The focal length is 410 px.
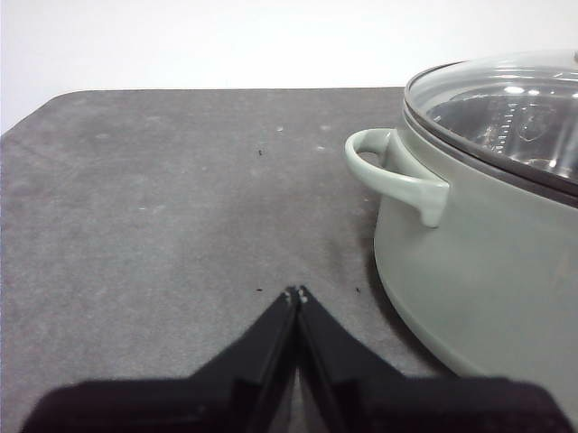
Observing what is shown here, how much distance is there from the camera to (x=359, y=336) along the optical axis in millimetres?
269

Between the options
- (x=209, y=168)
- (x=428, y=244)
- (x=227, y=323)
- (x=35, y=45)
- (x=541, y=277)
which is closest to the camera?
(x=541, y=277)

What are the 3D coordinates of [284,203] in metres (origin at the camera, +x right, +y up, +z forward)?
(-0.011, 0.014, 0.409)

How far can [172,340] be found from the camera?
26.6 centimetres

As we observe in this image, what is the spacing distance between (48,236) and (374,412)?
382mm

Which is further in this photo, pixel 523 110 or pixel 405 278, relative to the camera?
pixel 523 110

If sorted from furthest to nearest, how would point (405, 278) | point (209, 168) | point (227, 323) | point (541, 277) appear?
1. point (209, 168)
2. point (227, 323)
3. point (405, 278)
4. point (541, 277)

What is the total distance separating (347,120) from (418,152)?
41.1 centimetres

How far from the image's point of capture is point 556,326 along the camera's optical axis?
6.89 inches

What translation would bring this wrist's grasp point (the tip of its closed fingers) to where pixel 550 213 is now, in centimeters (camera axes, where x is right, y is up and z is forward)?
(9.8, 2.8, 2.6)

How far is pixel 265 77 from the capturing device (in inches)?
28.93

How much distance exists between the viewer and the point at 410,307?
9.45 inches

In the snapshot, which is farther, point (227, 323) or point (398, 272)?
point (227, 323)

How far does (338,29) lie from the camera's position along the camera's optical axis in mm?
701

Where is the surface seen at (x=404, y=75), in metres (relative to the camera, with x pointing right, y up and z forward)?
(0.198, 0.260, 0.754)

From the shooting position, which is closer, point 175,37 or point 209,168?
point 209,168

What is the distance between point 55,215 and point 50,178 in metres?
0.09

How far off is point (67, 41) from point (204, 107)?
0.852 ft

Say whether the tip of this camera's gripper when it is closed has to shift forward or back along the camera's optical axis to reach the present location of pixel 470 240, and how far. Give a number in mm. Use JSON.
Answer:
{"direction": "forward", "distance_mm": 57}

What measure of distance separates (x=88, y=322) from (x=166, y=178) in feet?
0.69

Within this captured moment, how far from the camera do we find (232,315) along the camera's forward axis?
0.28 meters

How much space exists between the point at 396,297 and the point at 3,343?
9.91 inches

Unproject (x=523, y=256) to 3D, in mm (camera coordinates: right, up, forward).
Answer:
(96, -17, 174)

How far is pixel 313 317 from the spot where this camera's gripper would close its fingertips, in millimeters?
27

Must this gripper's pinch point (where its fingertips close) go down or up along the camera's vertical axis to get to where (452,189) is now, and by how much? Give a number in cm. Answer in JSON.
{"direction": "up", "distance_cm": 3.9}

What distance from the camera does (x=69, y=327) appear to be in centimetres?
27.4

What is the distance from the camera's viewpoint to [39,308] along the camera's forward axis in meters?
0.29
